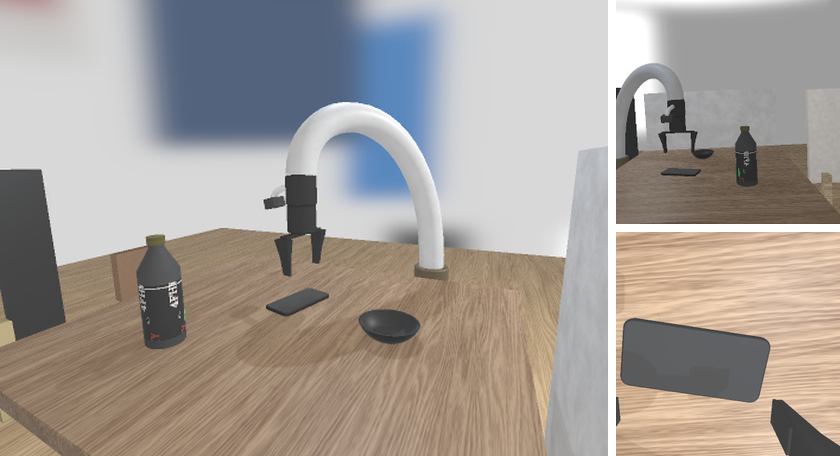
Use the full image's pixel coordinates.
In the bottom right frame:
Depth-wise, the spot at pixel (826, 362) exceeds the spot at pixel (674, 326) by 3.1 cm.
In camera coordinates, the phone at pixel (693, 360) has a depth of 20.4 cm.
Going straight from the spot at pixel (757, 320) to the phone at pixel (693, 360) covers 7.3 cm.
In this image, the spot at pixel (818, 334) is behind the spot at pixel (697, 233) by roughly 3.2 cm.
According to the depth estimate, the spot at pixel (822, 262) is 20.2 cm from the camera.
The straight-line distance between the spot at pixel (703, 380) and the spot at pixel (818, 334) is 12.2 cm.
